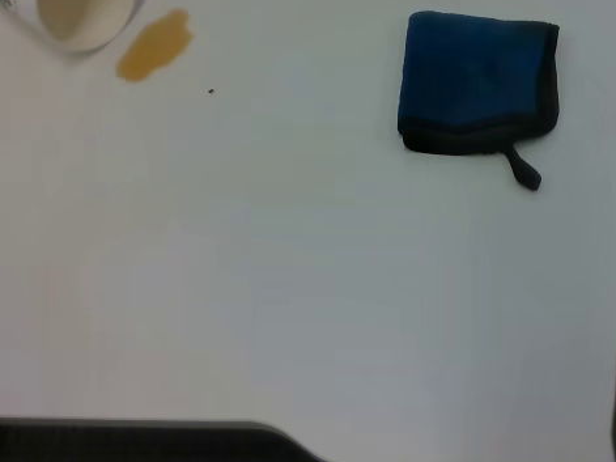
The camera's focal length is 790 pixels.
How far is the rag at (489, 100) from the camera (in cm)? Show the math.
Real size: about 11.5 cm
Endpoints: (401, 91), (558, 108)
Size in pixels = sqrt((558 - 401)^2 + (108 - 91)^2) = 158 px
Depth = focal length * real size / size in pixels = 790 * 11.5 / 158 = 57.5 cm
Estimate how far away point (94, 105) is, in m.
0.60
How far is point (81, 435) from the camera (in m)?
0.47
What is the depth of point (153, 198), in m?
0.56
